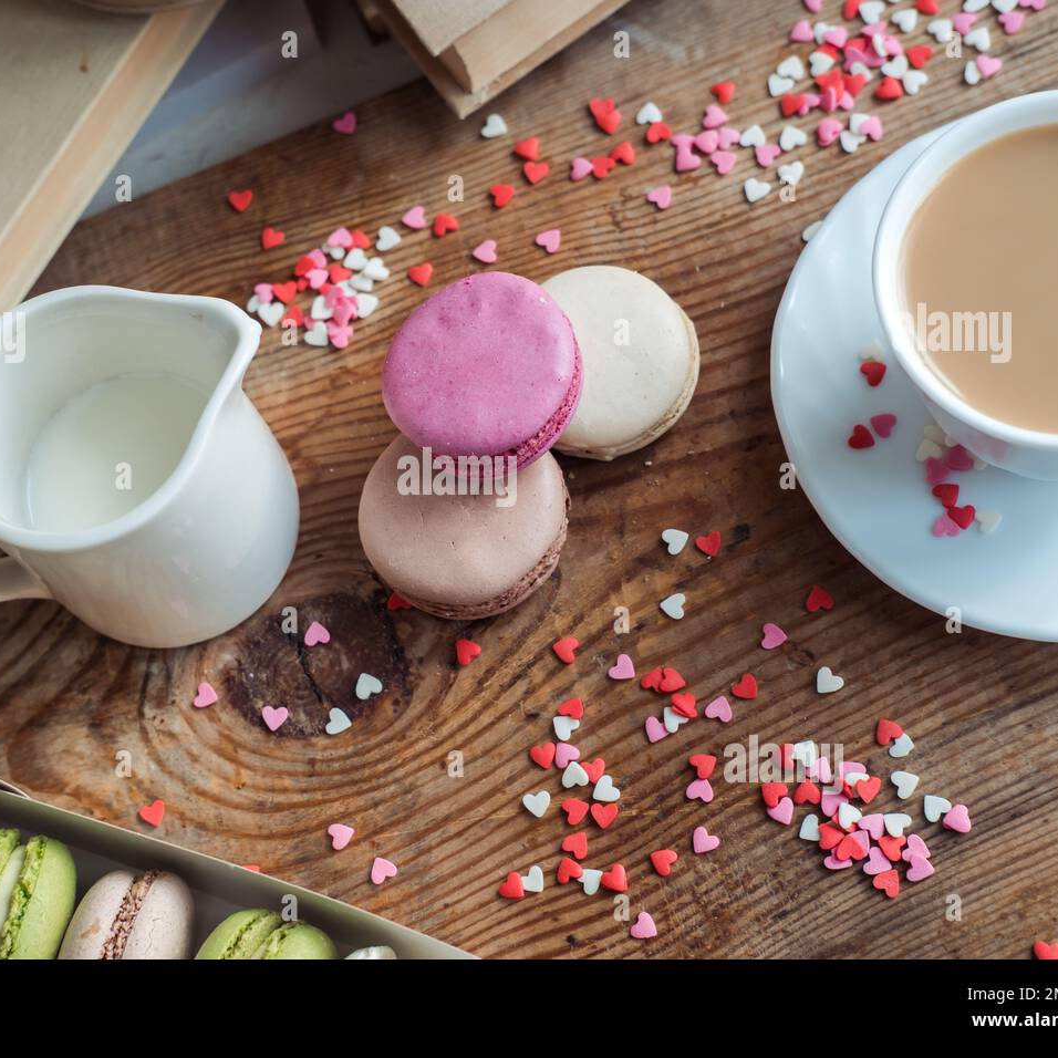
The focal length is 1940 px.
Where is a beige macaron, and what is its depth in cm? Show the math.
Pixel: (624, 359)
Edge pixels: (616, 268), (633, 450)
Span in the image = √((633 − 616)² + (450 − 268)²) = 183 px
True span ≈ 4.5 cm
Distance from the camera = focal length × true span / span in the image = 1940 × 4.5 / 183 = 47.7 cm
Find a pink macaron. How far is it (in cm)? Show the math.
Pixel: (485, 370)
Edge pixels: (383, 396), (576, 345)
Span in the image = √((576 − 383)² + (396 − 345)²) = 200 px
True span ≈ 4.5 cm
Distance from the camera = focal length × true span / span in the image = 1940 × 4.5 / 200 = 43.6 cm
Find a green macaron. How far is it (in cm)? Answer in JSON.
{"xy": [2, 900], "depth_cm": 43.2}
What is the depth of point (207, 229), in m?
0.509
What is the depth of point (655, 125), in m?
0.499
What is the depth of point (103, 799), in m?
0.480
